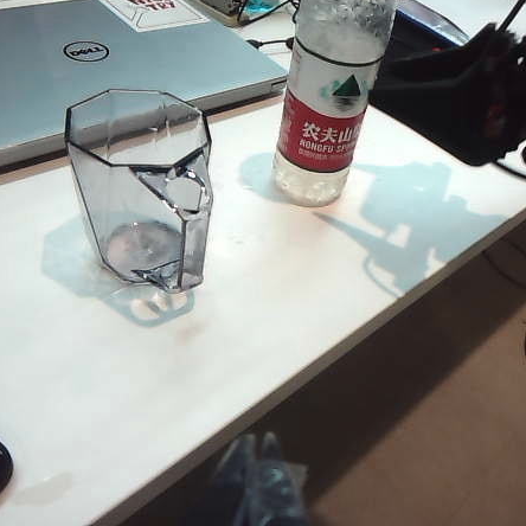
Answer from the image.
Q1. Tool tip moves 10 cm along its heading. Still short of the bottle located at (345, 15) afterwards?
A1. yes

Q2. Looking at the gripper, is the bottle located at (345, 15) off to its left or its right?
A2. right

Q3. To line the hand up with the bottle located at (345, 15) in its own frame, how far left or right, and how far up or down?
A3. right: 2.9 cm, then up: 4.0 cm

